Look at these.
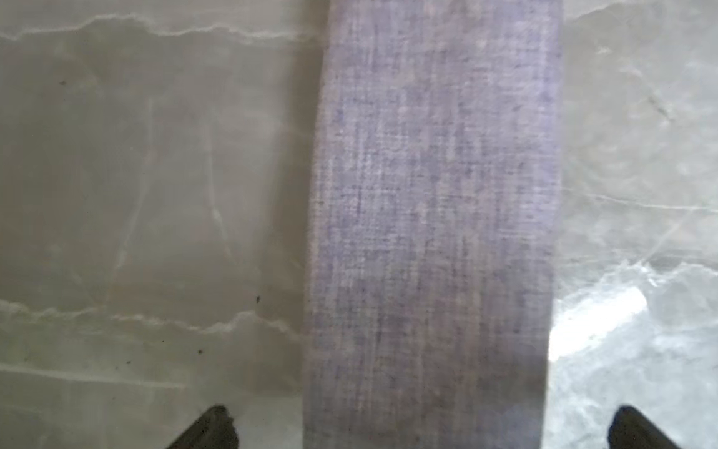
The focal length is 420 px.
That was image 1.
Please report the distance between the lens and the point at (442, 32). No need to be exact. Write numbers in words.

Four inches.

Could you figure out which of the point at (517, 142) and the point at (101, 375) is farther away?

The point at (101, 375).

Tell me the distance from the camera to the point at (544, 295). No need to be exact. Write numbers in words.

Four inches.

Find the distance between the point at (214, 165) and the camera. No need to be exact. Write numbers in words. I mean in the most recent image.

Five inches.

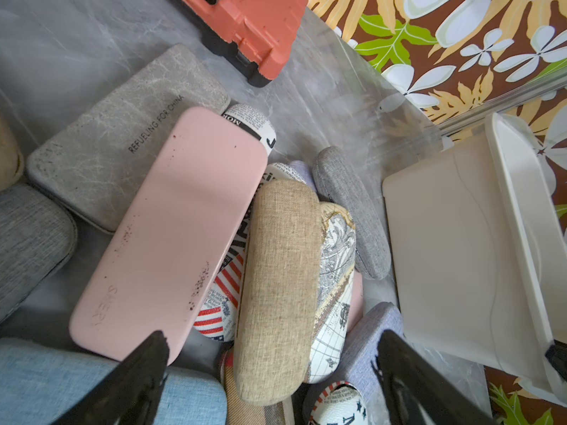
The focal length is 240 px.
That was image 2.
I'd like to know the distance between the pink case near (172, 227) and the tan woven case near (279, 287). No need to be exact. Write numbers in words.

Three inches.

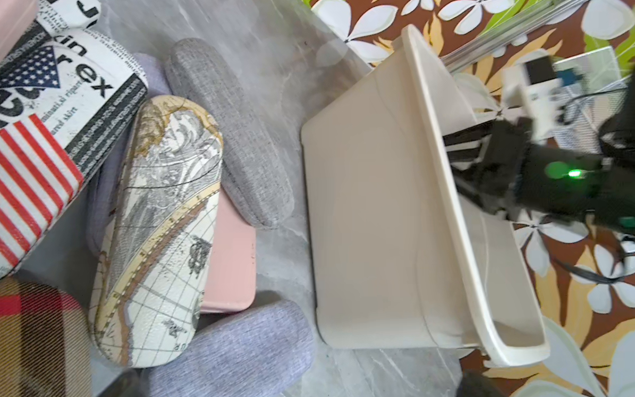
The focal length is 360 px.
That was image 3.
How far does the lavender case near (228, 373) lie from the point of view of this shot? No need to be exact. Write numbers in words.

Ten inches.

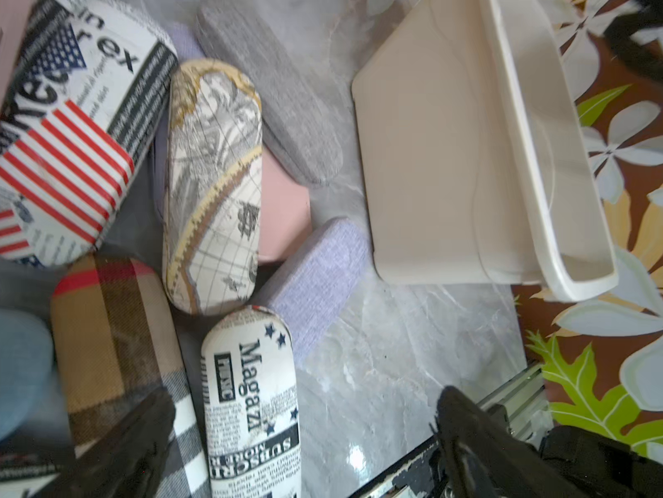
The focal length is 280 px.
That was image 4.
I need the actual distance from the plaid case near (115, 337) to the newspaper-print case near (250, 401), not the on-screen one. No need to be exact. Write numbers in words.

Three inches.

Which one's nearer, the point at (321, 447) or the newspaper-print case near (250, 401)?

The newspaper-print case near (250, 401).

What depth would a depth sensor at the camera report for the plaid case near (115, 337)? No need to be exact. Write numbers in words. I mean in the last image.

Six inches.

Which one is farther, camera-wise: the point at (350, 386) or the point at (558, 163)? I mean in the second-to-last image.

The point at (350, 386).

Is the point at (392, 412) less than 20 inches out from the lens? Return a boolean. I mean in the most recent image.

True

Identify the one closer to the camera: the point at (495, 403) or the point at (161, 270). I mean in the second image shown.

The point at (161, 270).

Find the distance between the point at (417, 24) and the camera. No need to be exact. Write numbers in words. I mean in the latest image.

Eleven inches.

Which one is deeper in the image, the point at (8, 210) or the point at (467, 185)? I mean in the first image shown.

The point at (8, 210).

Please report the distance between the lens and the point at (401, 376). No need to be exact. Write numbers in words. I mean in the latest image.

Fourteen inches.

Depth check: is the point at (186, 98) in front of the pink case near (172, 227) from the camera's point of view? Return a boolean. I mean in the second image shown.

False

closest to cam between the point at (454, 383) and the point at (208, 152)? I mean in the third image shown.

The point at (208, 152).

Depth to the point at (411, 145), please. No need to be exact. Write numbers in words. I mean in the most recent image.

Twelve inches.

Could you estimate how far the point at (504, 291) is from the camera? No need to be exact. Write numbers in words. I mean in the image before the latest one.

Eighteen inches.

